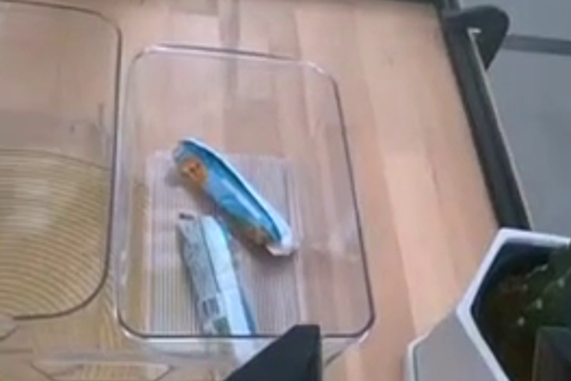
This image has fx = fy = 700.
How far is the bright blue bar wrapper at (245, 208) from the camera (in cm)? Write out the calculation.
True span: about 12.6 cm
Edges: (181, 144), (289, 253)
Apparent span = sqrt((289 - 181)^2 + (253 - 144)^2) = 153 px
Depth = focal length * true span / apparent span = 700 * 12.6 / 153 = 57.6 cm
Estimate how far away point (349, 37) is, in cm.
72.5
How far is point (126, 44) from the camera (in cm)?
64.2
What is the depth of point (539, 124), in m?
2.04
